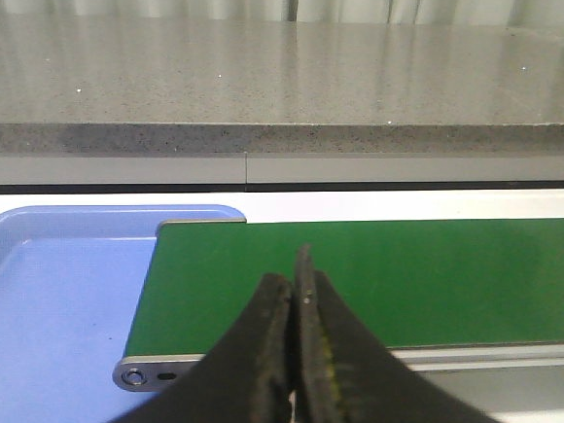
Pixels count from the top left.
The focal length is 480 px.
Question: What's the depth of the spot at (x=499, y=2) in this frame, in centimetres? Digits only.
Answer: 111.9

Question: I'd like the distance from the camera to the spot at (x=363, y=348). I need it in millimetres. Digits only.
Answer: 77

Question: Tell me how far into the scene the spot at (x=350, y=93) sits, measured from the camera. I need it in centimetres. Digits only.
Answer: 65.7

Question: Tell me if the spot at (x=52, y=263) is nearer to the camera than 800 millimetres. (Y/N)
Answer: Y

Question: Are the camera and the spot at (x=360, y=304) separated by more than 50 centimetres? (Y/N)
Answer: N

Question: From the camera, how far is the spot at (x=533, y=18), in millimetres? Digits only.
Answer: 1148

